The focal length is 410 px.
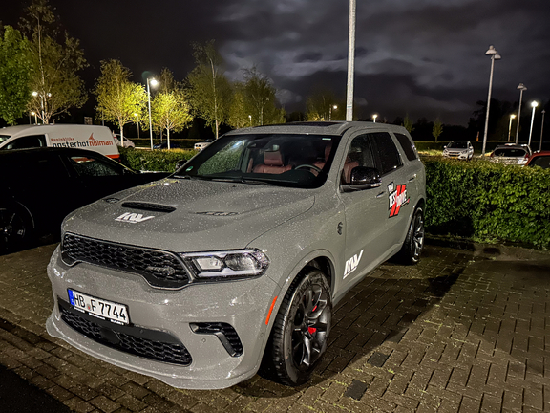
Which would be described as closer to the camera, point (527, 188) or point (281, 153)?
point (281, 153)

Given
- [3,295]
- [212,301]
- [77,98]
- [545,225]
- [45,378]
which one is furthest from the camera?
[77,98]

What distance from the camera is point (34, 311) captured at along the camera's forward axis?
14.0 feet

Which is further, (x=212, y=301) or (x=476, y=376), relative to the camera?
(x=476, y=376)

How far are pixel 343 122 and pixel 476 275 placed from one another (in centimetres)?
292

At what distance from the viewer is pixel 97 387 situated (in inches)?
119

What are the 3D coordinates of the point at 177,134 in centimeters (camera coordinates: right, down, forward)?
(-1713, -1261, 7136)

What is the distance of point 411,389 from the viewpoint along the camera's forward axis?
3013 millimetres

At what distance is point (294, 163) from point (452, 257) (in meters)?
3.69

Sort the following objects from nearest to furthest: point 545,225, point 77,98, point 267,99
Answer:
point 545,225, point 77,98, point 267,99

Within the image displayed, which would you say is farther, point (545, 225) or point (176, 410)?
point (545, 225)

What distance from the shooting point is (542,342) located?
3.77 meters

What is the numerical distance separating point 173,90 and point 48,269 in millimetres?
40954

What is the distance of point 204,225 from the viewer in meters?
2.61

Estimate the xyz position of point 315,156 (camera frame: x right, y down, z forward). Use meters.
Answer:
(0.38, -0.47, 3.87)

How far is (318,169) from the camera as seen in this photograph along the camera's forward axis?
144 inches

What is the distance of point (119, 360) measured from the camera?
2.58m

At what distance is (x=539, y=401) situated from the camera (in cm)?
291

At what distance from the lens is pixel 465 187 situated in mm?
7288

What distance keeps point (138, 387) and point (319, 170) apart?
226 centimetres

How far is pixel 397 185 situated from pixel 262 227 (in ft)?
8.37

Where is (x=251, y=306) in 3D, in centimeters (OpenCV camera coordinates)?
(-14, 59, 243)

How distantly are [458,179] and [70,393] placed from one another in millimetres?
6705
